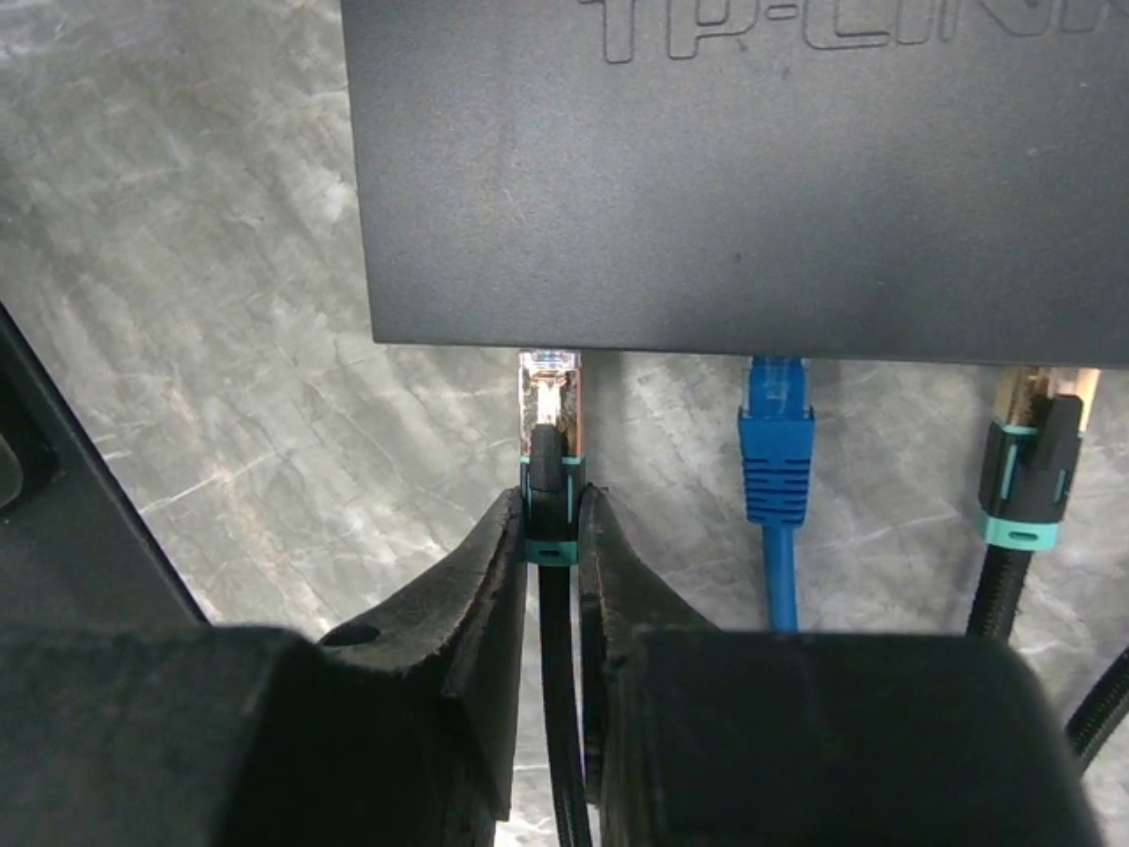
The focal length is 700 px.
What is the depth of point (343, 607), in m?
0.181
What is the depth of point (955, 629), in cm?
14.0
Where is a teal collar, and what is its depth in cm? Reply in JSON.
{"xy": [1020, 533], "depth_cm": 12.1}
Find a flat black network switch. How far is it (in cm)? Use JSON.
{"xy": [741, 179], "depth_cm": 10.3}
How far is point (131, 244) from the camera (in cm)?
16.6
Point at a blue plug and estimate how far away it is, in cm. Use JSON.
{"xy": [777, 442], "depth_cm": 12.6}
